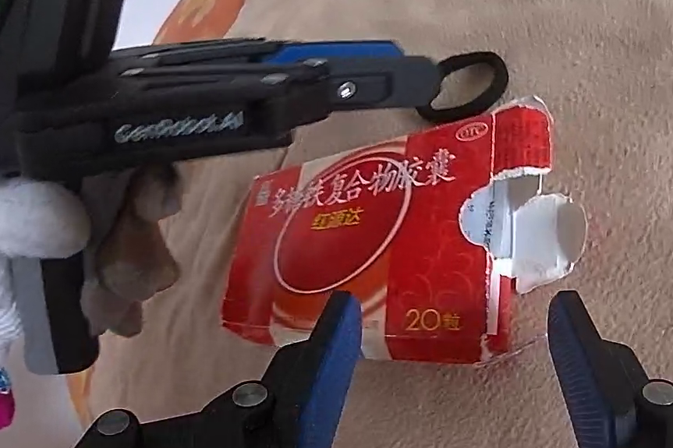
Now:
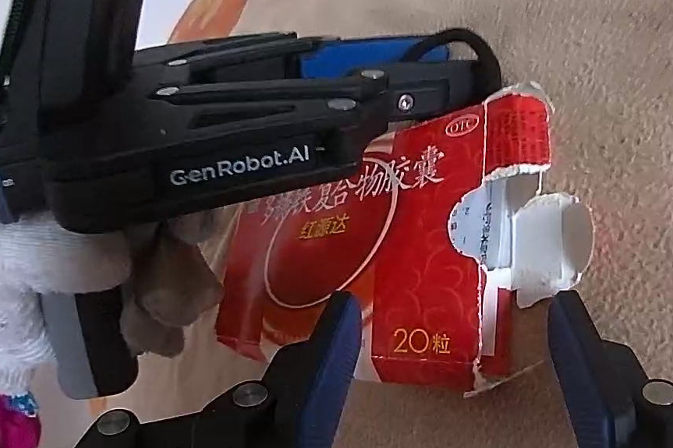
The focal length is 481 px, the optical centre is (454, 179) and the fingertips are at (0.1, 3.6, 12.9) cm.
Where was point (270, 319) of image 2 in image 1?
[281, 304]
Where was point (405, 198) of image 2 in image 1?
[418, 194]
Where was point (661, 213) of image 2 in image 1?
[644, 213]
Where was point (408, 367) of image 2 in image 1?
[419, 344]
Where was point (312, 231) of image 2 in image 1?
[325, 223]
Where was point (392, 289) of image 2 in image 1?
[405, 274]
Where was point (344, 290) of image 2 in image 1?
[354, 280]
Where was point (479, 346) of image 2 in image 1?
[487, 323]
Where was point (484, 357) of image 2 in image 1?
[489, 334]
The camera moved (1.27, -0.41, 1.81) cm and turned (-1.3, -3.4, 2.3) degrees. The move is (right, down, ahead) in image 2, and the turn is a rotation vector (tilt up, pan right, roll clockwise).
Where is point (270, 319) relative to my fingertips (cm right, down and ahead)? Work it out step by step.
Match in image 1: (281, 304)
Lens distortion: too large to triangulate
Depth ≈ 16.6 cm
Right of the camera ≈ -6.9 cm
Down from the camera ≈ 5.3 cm
Offset = (right, down, depth) − fingertips = (-6.9, 5.3, 16.6) − (0.1, 3.6, 12.9) = (-7.0, 1.7, 3.7) cm
Between the fingers? no
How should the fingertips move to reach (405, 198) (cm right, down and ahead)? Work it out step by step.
Match in image 1: (418, 194)
Lens distortion: small
Corrected for the turn = (418, 194) rotated by (1.3, 3.4, -2.3) degrees = (447, 184)
Parallax in x = 447 − 405 = 42 px
Pixels from centre = 447 − 454 = -7 px
Depth = (focal length × move right − pixels from centre × move ahead) / parallax = (481 × 1.27 − (-7) × 1.81) / 42 = (610.87 − (-12.67)) / 42 = 623.54 / 42 = 14.8 cm
Right of the camera = (x − centre x) × depth / focal length = (405 − 454) × 14.8 / 481 = -1.5 cm
Down from the camera = (y − centre y) × depth / focal length = (198 − 179) × 14.8 / 481 = 0.6 cm
Offset = (right, down, depth) − fingertips = (-1.5, 0.6, 14.8) − (0.1, 3.6, 12.9) = (-1.6, -3.0, 1.9) cm
Between the fingers? no
